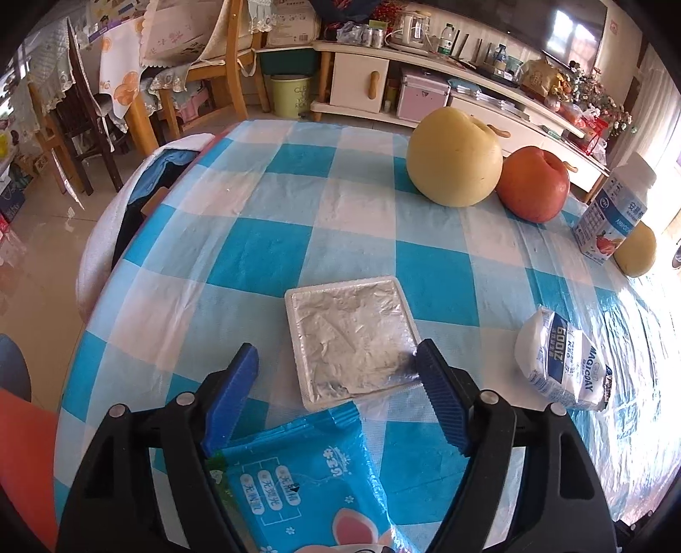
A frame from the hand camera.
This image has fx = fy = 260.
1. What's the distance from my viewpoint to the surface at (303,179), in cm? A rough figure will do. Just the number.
20
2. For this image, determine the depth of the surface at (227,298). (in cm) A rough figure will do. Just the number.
14
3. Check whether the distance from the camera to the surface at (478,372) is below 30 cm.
Yes
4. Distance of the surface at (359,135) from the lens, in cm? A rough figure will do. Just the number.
25
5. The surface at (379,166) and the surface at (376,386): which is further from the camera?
surface at (379,166)
